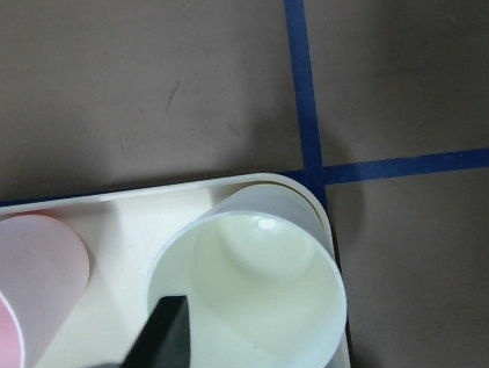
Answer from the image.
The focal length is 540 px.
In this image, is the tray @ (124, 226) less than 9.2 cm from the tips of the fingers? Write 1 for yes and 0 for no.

0

